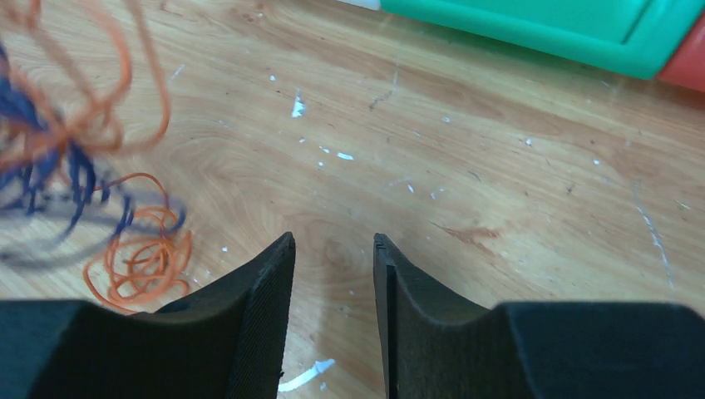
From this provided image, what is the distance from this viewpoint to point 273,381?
9.8 cm

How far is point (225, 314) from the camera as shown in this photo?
0.07 m

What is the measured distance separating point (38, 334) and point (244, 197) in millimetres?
162

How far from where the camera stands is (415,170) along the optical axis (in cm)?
17.5

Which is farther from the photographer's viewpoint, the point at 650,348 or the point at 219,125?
the point at 219,125

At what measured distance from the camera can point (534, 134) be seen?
168mm

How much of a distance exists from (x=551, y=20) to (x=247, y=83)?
0.16 metres

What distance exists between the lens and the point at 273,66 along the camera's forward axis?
214 millimetres

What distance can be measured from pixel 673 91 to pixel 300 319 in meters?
0.20

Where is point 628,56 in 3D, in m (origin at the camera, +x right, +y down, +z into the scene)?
(0.107, -0.054, 0.136)

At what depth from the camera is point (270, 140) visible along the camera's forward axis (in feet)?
0.65

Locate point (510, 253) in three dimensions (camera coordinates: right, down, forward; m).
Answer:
(0.070, 0.025, 0.155)

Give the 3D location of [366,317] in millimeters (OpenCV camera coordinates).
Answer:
(8, 54, 160)

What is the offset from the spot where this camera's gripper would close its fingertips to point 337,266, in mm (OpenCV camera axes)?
(0, 13, 21)

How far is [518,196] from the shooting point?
161 millimetres

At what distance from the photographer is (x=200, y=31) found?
9.31 inches

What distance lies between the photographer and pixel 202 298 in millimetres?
82

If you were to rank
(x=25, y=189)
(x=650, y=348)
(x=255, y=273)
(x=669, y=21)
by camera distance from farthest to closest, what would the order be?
(x=25, y=189) > (x=669, y=21) > (x=255, y=273) > (x=650, y=348)

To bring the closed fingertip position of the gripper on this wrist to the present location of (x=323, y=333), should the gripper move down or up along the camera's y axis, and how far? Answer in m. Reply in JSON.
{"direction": "down", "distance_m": 0.042}

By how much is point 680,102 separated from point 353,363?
7.29 inches

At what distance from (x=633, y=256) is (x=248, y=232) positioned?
173 millimetres

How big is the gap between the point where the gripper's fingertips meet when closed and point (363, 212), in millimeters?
31

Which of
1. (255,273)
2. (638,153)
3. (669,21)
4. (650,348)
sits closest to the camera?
(650,348)

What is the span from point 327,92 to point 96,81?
0.17 meters

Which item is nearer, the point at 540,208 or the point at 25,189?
the point at 540,208

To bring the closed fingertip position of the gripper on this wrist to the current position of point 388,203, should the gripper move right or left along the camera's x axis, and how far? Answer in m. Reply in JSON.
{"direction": "right", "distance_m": 0.025}

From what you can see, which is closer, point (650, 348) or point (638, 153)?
point (650, 348)
